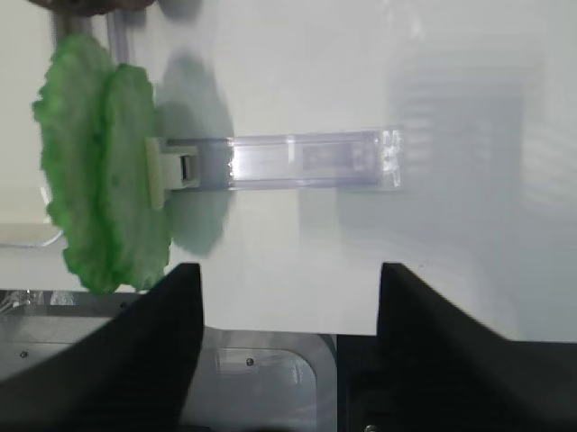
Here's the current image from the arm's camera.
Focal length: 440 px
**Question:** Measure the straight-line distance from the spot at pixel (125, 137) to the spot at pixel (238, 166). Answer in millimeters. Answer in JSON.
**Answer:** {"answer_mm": 88}

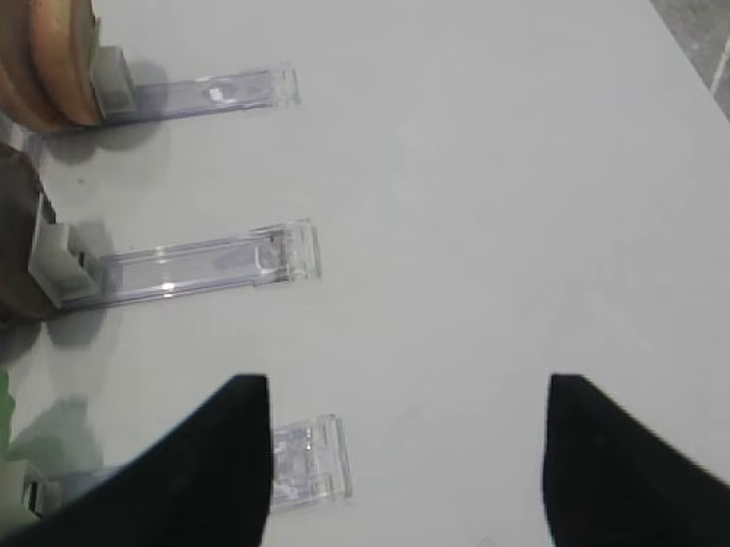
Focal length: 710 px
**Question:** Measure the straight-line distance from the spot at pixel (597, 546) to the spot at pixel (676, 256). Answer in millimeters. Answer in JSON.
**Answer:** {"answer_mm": 326}

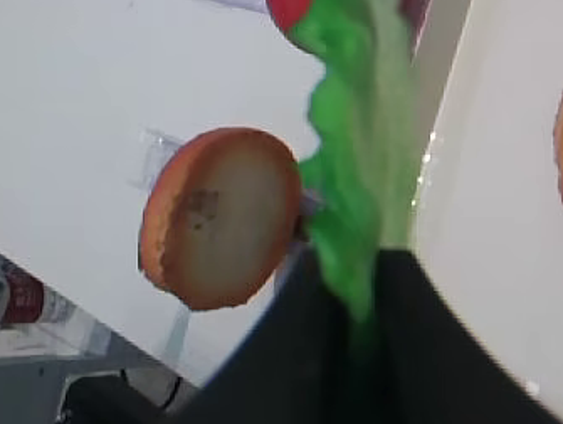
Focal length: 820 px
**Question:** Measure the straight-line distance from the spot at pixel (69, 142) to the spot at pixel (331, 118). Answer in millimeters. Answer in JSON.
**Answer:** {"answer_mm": 518}

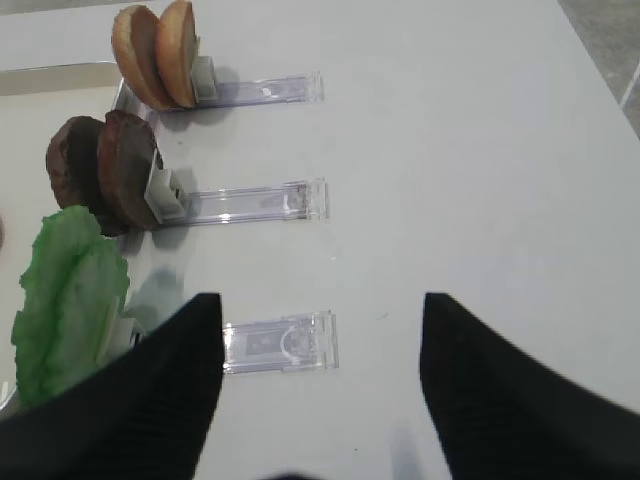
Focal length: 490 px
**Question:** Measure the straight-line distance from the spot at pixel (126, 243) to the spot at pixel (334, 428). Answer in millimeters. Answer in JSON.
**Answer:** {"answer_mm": 225}

